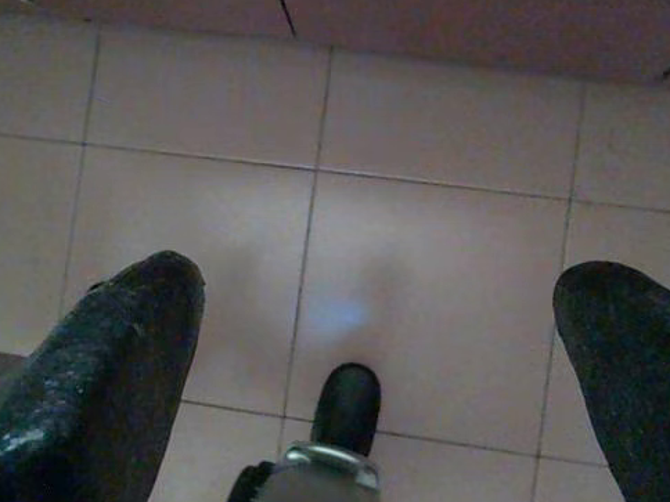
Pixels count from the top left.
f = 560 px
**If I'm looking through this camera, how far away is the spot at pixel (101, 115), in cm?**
Approx. 68.4 cm

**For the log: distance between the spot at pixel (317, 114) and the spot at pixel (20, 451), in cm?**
Approx. 64.0 cm

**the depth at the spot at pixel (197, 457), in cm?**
Approx. 66.3 cm

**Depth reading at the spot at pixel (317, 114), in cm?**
Approx. 66.7 cm

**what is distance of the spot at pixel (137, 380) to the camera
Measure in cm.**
Approx. 6.8 cm

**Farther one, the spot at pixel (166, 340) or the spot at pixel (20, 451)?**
The spot at pixel (166, 340)

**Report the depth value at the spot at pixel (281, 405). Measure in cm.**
Approx. 65.5 cm

